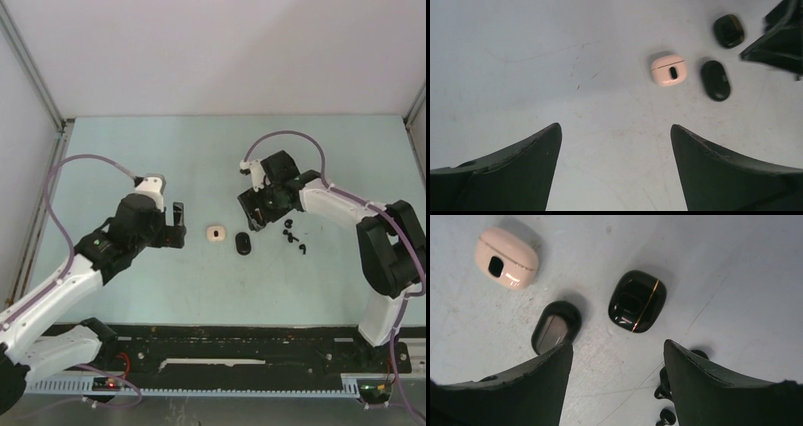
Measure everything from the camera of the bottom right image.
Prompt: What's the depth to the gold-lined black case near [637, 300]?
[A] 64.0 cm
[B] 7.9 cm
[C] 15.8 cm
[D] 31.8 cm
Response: [C]

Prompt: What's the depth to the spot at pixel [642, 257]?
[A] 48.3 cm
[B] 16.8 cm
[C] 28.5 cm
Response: [B]

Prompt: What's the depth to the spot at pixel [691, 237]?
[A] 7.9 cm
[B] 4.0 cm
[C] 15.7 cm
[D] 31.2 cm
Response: [C]

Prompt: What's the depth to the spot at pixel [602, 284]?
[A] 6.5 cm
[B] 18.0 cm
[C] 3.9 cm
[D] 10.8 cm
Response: [B]

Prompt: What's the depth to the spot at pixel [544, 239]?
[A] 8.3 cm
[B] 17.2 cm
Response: [B]

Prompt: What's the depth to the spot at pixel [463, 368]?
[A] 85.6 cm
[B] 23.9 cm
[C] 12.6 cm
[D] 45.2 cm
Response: [B]

